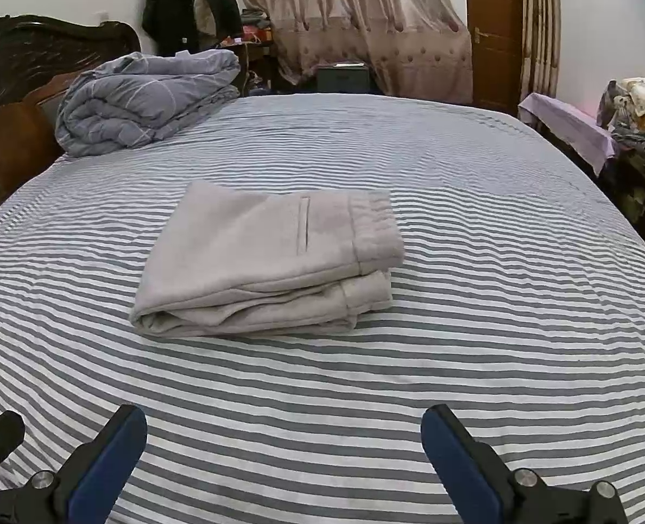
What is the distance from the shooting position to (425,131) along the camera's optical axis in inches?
40.32

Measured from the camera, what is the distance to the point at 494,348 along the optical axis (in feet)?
1.171

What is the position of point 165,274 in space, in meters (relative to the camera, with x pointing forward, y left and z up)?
(0.385, 0.194, -0.012)

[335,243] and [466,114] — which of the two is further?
[466,114]

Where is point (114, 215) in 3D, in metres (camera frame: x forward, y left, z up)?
(0.606, 0.435, 0.115)

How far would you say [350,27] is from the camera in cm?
299.4

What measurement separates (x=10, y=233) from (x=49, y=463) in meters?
0.728

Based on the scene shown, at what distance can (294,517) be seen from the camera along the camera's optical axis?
216 mm

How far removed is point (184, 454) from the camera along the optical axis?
254mm

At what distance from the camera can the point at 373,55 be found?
319.6 centimetres

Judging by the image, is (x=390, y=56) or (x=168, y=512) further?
(x=390, y=56)

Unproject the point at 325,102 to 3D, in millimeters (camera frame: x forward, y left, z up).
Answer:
(1323, -28, 691)

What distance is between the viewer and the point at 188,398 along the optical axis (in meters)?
0.301

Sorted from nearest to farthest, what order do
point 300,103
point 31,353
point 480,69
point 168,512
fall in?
point 168,512
point 31,353
point 300,103
point 480,69

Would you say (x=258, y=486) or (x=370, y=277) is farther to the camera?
(x=370, y=277)

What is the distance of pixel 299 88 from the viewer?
11.101 ft

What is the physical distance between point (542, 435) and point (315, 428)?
250 mm

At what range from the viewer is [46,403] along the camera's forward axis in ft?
0.894

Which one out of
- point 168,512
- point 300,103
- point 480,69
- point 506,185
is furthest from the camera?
point 480,69

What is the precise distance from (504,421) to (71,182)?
117.5 centimetres

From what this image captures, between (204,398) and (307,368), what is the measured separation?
11.1 centimetres

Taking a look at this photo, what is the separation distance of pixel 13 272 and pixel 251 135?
0.749 m

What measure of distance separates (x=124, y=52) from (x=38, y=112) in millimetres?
890
